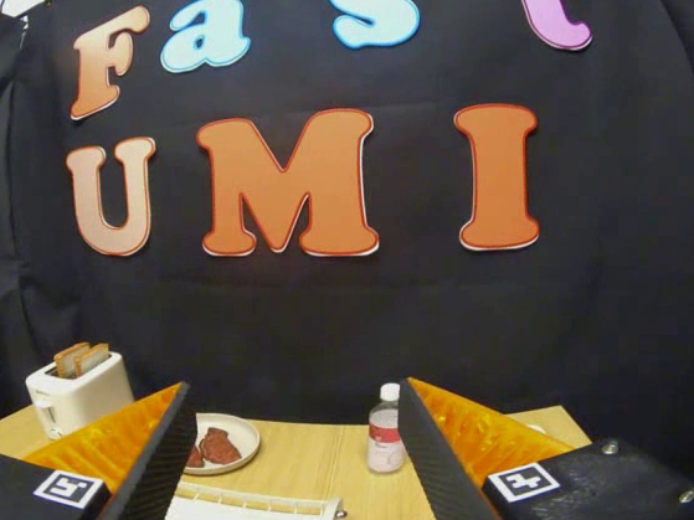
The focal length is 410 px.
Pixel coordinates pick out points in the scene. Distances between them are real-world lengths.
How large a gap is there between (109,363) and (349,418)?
18.63 inches

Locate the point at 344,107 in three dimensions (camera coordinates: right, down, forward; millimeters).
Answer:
(1, -310, 677)

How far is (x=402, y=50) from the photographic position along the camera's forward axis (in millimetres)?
648

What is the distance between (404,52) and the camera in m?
0.648

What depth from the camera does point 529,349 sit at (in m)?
0.711

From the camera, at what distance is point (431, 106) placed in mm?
658

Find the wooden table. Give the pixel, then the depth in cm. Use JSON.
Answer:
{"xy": [343, 480], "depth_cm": 53.5}

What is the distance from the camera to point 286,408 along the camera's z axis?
0.781m

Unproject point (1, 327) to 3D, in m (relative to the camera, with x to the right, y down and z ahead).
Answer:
(-0.835, 0.222, 0.727)

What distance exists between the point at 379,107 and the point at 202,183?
1.213 feet

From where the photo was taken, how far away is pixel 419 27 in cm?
63.7

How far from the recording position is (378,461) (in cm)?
53.3

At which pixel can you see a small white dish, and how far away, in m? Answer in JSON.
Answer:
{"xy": [246, 438], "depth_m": 0.618}

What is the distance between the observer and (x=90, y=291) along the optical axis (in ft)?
2.676

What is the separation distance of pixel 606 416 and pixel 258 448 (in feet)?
2.442

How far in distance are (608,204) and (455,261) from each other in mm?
333

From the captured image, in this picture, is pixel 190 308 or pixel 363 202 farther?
pixel 190 308

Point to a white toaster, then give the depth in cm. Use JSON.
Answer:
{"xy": [80, 394], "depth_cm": 50.5}

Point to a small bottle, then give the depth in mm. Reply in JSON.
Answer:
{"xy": [386, 430], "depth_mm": 518}
